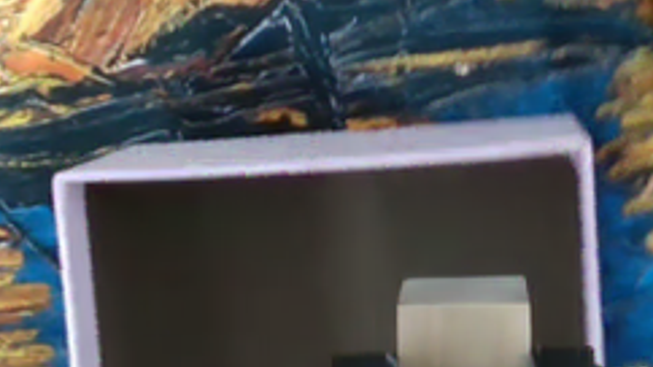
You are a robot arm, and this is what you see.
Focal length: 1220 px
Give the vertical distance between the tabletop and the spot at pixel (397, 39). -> about 0.0in
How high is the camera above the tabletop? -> about 15.6in
